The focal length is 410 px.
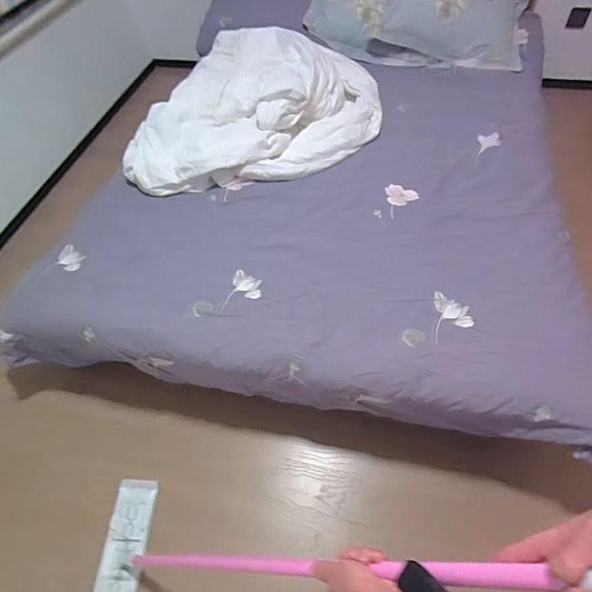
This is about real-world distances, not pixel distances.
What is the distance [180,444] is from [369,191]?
3.466ft

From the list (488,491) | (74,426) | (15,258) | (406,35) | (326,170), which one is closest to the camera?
(488,491)

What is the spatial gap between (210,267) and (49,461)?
81.2cm

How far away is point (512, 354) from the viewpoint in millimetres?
1013

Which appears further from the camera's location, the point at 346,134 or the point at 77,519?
the point at 346,134

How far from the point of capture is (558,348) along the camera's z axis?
1008 millimetres

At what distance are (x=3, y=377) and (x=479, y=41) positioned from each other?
2587mm

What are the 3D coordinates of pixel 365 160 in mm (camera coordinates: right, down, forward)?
(270, -529, 1599)

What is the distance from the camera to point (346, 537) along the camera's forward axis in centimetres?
110.3

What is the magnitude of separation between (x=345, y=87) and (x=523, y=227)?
100.2cm

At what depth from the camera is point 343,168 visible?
5.101 feet

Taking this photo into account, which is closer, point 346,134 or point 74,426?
point 74,426

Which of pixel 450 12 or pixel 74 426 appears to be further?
pixel 450 12

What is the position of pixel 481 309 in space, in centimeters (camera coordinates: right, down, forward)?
(50.0, 3.6, 110.4)

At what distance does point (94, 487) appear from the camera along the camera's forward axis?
4.087ft

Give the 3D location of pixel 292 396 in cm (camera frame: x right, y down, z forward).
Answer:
(-1.0, 28.0, 113.9)

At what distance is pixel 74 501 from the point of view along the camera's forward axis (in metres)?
1.229

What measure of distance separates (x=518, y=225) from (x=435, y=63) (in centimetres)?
119.9

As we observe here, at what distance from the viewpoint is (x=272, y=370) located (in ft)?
3.457

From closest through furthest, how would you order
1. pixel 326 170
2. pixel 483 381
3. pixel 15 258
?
1. pixel 483 381
2. pixel 326 170
3. pixel 15 258

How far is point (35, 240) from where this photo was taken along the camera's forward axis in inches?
73.48

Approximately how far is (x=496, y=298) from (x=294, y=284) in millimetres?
561

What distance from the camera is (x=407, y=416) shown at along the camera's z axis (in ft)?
3.467
